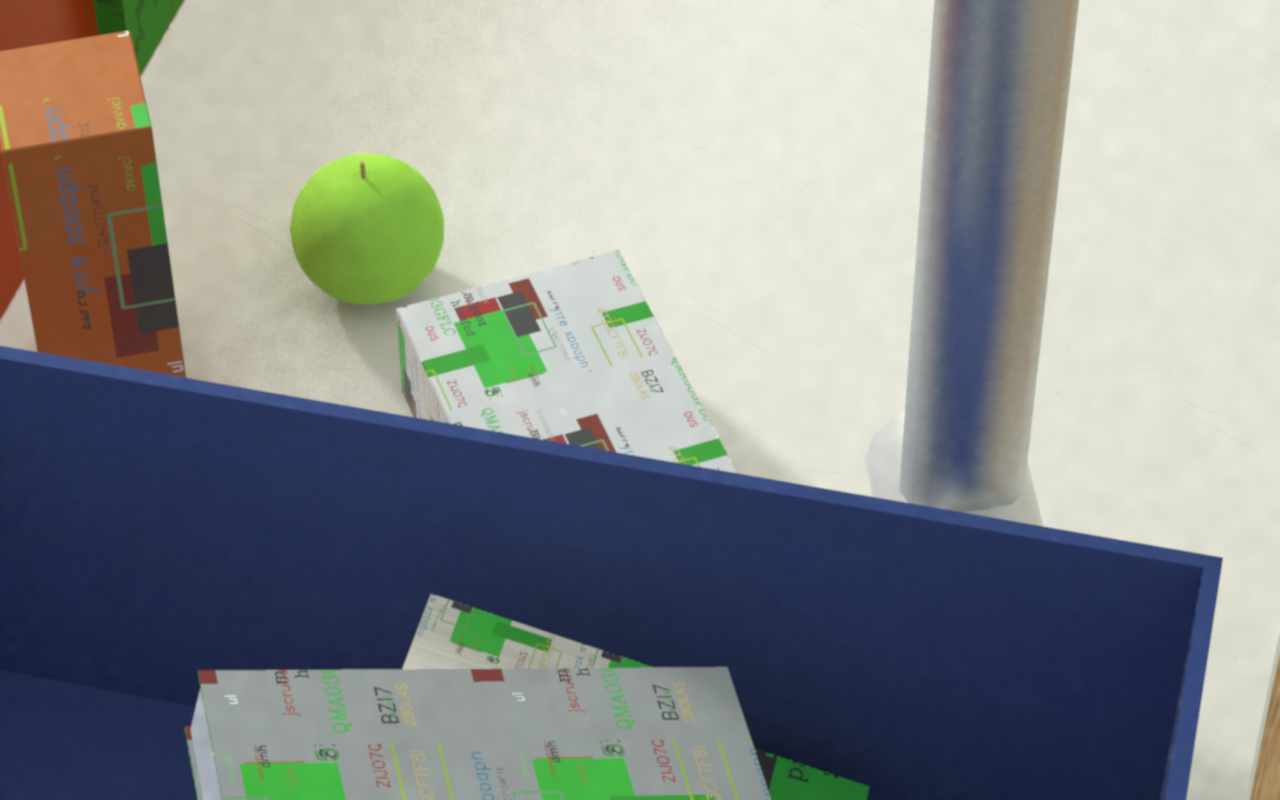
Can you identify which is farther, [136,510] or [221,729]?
[136,510]

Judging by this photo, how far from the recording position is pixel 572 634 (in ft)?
4.872

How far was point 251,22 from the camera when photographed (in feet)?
6.293

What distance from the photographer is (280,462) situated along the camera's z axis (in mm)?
1446

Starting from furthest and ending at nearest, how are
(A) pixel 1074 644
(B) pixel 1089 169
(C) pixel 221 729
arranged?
(B) pixel 1089 169 > (A) pixel 1074 644 > (C) pixel 221 729

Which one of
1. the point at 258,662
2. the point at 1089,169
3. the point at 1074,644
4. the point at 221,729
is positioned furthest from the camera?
the point at 1089,169

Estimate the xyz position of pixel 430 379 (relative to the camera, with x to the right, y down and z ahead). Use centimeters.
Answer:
(-10.0, -1.0, 165.0)

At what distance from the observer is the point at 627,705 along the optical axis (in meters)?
1.356

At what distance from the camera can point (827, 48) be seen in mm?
1904

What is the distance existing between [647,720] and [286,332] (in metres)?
0.470

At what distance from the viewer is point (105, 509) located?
4.909 ft

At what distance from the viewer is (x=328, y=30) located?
6.279 feet

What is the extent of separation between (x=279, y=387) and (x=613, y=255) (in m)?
0.181

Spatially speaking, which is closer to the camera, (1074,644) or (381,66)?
(1074,644)

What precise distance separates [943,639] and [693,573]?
0.107m

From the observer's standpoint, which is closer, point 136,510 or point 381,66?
point 136,510

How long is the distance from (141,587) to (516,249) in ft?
1.142

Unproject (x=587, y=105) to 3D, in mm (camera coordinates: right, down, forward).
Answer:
(-28, -160, 1872)

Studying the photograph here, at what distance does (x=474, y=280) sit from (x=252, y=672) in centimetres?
49.4

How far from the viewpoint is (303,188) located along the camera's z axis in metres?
1.745

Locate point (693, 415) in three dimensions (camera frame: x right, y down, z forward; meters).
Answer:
(0.025, 0.007, 1.634)

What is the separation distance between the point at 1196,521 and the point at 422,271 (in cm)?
40.5

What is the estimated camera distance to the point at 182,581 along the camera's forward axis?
152.1 cm
